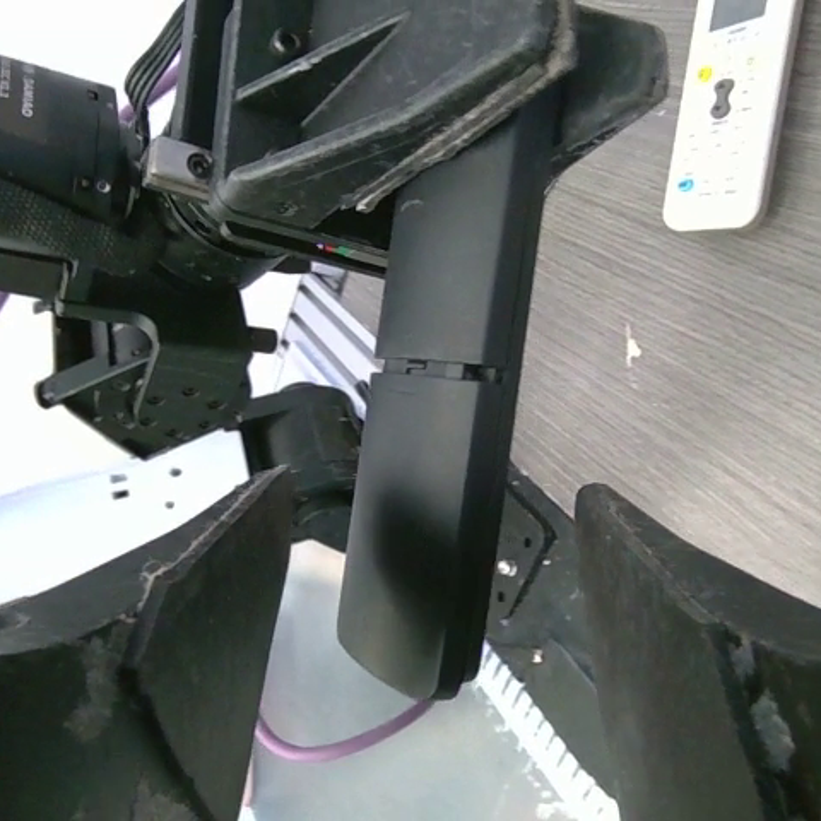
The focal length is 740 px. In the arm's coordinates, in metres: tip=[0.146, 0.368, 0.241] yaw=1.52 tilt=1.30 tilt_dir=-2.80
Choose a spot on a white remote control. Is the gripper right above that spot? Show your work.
White remote control: at (741, 50)
Where the gripper would land: (430, 496)
Gap right in the image ≈ -0.032 m (as if seen from straight overhead; perspective puts the point's pixel right of the landing spot)
Gap up in the image ≈ 0.219 m
Image right, in the arm's axes = (cos(yaw), sin(yaw)) = (cos(1.52), sin(1.52)) = (0.051, 0.999)
Image up, in the arm's axes = (-sin(yaw), cos(yaw)) = (-0.999, 0.051)
Move = gap right * image right + gap up * image up = -0.032 * (0.051, 0.999) + 0.219 * (-0.999, 0.051) = (-0.220, -0.021) m
New position = tip + move = (0.146, 0.368) + (-0.220, -0.021) = (-0.074, 0.347) m
Distance to move = sqrt((-0.220)^2 + (-0.021)^2) = 0.221 m
Lined up (within 0.02 m)? 0.221 >= 0.02, so no
